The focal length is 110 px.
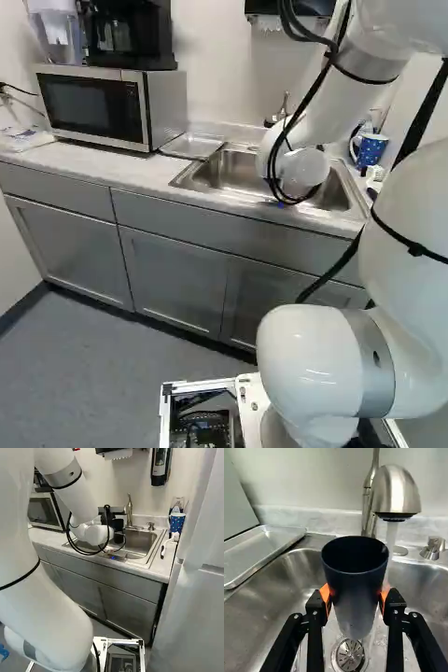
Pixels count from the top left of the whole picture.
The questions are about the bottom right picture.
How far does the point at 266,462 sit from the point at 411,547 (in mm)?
592

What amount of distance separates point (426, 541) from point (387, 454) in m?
0.30

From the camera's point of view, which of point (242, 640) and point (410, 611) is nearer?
point (242, 640)

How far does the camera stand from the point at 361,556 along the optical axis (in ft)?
0.56

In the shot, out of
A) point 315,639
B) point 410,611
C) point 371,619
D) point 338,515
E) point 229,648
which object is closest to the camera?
point 315,639

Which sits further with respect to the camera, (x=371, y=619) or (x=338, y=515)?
(x=338, y=515)

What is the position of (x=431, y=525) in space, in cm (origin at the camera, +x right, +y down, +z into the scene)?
(31.5, -11.6, 32.6)

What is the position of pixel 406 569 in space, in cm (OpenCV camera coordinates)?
(20.8, 2.7, 30.3)

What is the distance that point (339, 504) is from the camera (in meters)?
0.43

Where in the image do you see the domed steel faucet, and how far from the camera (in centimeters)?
[394, 490], 10.8 centimeters

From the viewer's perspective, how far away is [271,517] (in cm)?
54.9

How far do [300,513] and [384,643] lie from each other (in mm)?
563

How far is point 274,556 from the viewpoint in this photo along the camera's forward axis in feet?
1.17

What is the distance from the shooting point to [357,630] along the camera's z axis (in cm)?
16.0

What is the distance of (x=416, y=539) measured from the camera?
365mm

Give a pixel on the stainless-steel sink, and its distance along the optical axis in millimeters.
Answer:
[434,588], 281 millimeters

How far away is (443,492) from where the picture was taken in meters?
0.29

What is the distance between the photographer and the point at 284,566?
386mm

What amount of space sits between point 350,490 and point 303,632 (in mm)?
424

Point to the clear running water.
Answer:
(391, 536)
